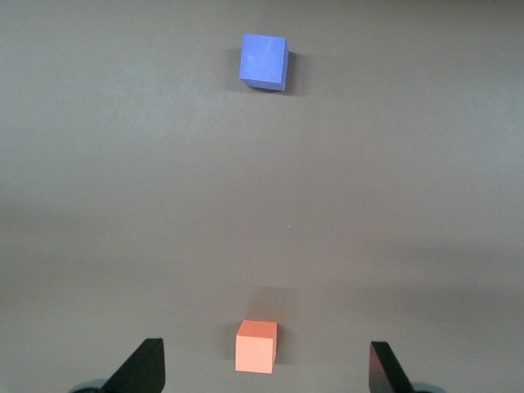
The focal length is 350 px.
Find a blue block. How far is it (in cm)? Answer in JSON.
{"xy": [264, 54], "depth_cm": 48.8}
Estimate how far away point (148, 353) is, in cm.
13.6
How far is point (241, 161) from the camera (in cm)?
57.4
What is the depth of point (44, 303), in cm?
64.3
